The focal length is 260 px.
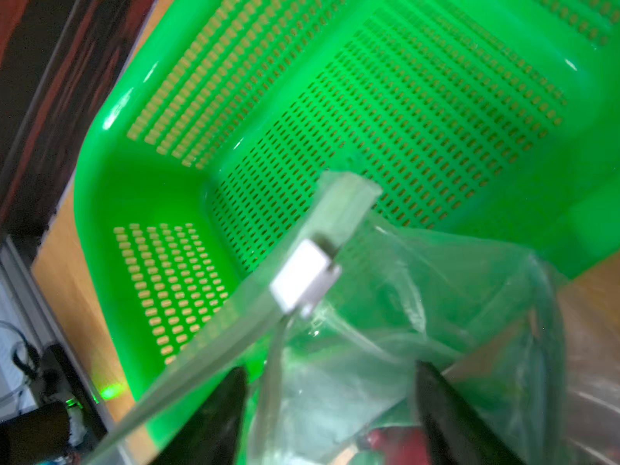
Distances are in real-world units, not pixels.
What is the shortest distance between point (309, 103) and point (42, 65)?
1.357 feet

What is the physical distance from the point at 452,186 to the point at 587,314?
0.109 m

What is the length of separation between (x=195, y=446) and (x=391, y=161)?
0.655 feet

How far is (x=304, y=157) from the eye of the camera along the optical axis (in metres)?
0.240

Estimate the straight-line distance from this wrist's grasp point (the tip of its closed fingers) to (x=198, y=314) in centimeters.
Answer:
15.5

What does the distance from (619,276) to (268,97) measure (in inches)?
11.44

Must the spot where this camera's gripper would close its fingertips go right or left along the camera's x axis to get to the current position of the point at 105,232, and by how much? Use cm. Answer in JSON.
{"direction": "left", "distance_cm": 16.6}

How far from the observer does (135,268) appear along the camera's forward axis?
210 millimetres

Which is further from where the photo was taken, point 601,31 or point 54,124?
point 54,124

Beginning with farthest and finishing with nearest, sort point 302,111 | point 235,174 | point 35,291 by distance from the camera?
point 35,291 > point 235,174 > point 302,111

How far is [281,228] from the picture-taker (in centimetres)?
24.4

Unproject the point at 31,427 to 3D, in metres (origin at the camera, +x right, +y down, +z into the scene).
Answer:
(-0.298, 0.196, 0.300)

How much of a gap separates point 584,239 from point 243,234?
239 mm

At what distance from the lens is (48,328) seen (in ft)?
1.297

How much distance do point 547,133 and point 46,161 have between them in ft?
2.141

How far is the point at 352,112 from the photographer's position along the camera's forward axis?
22.6cm

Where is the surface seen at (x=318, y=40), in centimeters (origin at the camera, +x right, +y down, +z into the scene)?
(0.9, -16.2, 23.4)

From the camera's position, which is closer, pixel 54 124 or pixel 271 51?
pixel 271 51

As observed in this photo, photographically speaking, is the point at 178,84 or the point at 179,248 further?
the point at 179,248

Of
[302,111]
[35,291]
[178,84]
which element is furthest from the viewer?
[35,291]

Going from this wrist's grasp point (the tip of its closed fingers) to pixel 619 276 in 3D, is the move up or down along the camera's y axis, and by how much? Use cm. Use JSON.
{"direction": "up", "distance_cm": 2.5}

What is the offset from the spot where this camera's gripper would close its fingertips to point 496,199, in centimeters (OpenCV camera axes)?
(12.6, -7.1, 8.0)

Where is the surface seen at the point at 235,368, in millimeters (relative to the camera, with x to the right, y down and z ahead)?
(-26, 44, 93)

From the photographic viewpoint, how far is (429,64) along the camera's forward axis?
0.664 feet

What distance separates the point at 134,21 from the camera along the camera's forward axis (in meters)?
0.424

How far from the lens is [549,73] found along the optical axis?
16.9 cm

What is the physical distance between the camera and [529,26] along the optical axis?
174 mm
